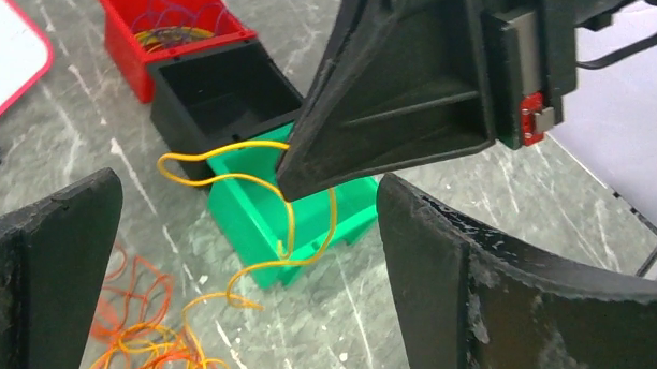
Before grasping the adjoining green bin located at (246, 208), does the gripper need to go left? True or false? True.
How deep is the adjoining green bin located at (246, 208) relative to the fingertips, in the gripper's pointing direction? 0.109 meters.
